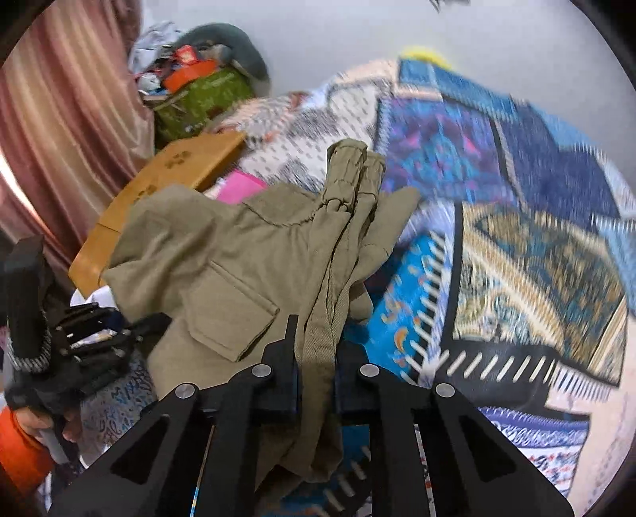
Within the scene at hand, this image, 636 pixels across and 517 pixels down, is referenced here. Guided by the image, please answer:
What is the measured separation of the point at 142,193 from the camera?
18.36 inches

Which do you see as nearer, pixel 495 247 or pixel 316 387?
pixel 316 387

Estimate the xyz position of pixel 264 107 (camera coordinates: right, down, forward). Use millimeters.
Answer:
(-152, -504, 669)

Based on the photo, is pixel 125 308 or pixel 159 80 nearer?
pixel 125 308

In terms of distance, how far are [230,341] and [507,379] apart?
167mm

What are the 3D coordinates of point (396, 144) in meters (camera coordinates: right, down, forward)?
(0.125, -0.176, 0.317)

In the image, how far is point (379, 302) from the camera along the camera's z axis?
0.512ft

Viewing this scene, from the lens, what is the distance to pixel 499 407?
3.04 inches

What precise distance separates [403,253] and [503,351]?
0.10 meters

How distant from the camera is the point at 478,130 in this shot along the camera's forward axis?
0.878ft

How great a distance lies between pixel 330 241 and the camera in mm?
137

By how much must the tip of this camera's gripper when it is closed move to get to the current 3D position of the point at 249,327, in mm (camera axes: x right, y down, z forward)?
(-42, 5, 25)

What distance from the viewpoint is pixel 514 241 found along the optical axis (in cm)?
12.8

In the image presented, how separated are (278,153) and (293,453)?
0.37 m

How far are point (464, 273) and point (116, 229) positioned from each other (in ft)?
1.96

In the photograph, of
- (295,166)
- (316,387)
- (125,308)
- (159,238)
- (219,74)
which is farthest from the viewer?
(219,74)

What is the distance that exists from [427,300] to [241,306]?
4.92 inches

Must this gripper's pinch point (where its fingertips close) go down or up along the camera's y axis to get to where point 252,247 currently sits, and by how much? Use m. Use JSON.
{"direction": "up", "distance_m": 0.050}

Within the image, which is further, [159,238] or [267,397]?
[159,238]

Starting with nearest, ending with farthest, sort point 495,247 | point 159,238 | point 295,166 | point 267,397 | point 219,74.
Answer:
1. point 267,397
2. point 495,247
3. point 159,238
4. point 295,166
5. point 219,74

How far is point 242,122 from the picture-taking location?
24.80 inches

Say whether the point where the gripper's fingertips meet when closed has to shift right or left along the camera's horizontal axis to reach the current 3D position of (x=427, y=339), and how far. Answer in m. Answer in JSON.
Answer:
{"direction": "right", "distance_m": 0.067}

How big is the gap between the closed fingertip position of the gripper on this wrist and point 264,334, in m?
0.04

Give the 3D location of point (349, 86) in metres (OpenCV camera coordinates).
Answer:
(0.070, -0.329, 0.368)

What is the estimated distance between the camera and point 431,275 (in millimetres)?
151

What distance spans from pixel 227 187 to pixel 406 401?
1.111 feet

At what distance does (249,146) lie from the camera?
577mm
